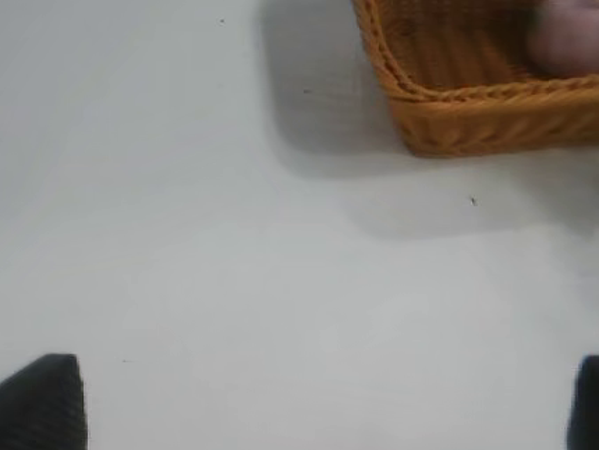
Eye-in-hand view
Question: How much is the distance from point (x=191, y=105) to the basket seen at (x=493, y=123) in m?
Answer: 0.193 meters.

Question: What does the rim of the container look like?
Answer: The rim has a braided, rope-like weave.

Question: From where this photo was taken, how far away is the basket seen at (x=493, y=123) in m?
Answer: 0.393 meters.

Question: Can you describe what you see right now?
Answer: I see a mostly empty white surface with part of a brown woven basket at the top right holding a blurry pinkish object, and dark gripper tips at the lower corners.

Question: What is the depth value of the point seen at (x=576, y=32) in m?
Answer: 0.442 meters.

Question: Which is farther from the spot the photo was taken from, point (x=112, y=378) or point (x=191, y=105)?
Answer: Point (x=191, y=105).

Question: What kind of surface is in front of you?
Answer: It is a plain, smooth white surface with a few tiny dark specks.

